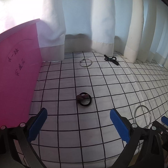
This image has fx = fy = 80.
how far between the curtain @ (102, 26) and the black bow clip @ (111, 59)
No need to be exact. about 14 cm
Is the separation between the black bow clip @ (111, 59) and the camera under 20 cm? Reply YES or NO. NO
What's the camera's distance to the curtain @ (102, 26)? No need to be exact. about 23 cm
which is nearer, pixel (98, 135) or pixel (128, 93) pixel (98, 135)
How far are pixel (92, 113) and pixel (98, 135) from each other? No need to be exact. about 5 cm
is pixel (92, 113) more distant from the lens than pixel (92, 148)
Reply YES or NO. YES
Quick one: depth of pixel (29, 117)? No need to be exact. about 15 cm
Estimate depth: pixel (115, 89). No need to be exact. about 22 cm
